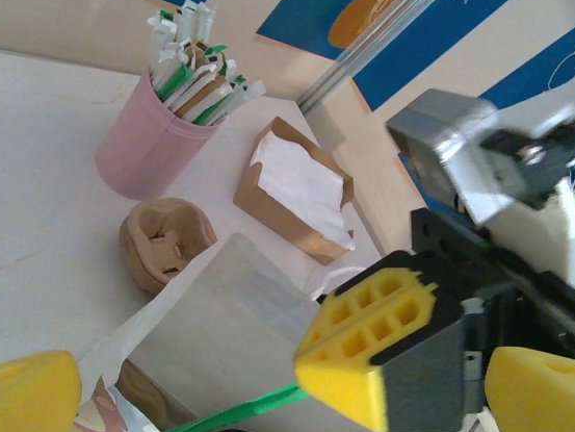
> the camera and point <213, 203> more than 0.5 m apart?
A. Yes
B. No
A.
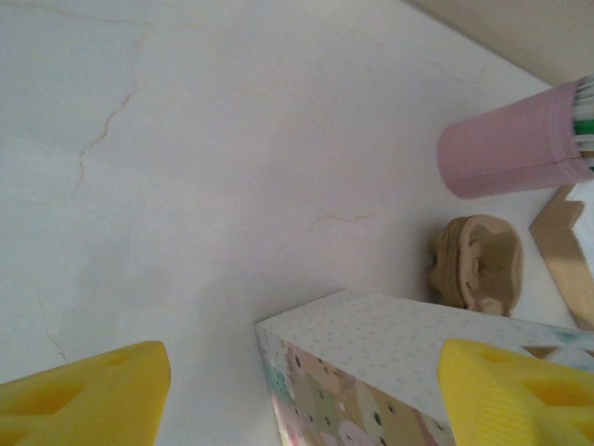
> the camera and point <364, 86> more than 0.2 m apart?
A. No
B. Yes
B.
